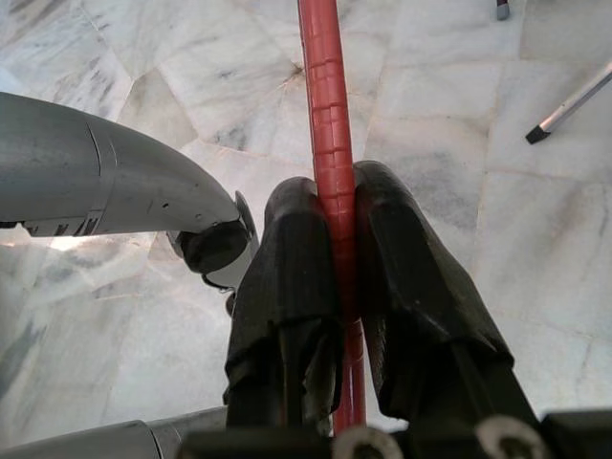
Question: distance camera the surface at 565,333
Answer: Around 0.616 metres.

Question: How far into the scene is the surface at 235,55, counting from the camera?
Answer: Estimated at 1.030 metres.

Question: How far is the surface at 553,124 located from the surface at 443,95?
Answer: I'd say 0.222 metres.

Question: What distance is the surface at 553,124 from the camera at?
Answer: It's 0.705 metres away.

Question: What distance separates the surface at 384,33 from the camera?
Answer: Roughly 0.919 metres.

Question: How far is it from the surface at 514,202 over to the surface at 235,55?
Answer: The distance is about 0.783 metres.

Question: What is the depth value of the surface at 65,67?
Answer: Somewhere near 1.226 metres.

